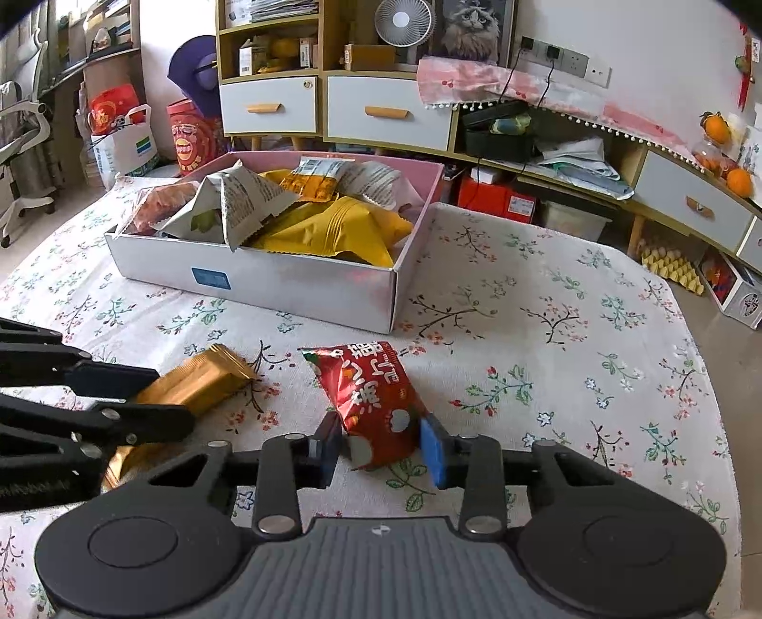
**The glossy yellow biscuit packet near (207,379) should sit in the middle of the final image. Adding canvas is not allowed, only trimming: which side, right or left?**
right

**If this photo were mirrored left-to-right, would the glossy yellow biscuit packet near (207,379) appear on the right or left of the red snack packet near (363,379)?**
right

